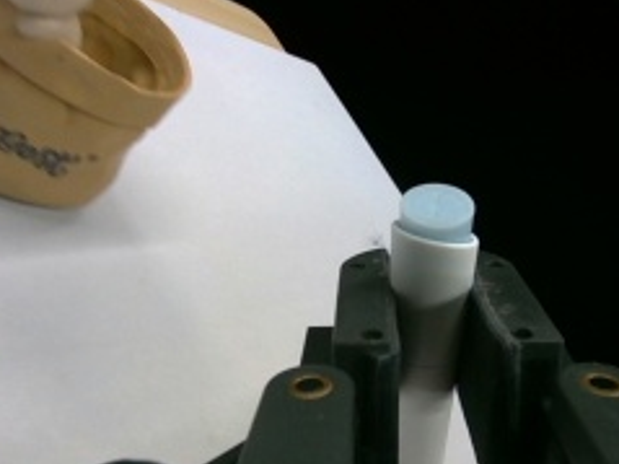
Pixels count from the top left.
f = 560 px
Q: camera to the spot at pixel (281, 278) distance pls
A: Around 34.1 cm.
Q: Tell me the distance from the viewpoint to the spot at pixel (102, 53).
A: About 26.0 cm.
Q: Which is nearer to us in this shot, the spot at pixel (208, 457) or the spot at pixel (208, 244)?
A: The spot at pixel (208, 457) is nearer the lens.
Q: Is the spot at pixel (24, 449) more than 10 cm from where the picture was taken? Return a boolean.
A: True
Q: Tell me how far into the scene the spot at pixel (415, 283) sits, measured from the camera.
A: I'd say 9.2 cm.
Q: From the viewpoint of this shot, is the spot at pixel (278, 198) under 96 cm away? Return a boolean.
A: True
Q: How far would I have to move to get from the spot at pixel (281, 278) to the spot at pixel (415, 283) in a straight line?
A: The distance is about 25.2 cm.
